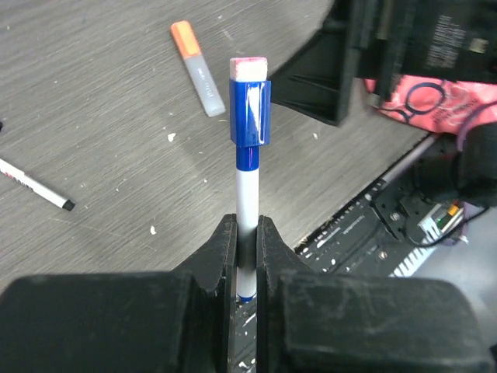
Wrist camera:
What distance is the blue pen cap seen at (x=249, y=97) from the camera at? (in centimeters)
10.1 centimeters
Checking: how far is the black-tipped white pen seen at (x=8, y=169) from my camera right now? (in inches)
11.4 inches
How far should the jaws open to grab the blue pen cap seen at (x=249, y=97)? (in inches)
0.5 inches
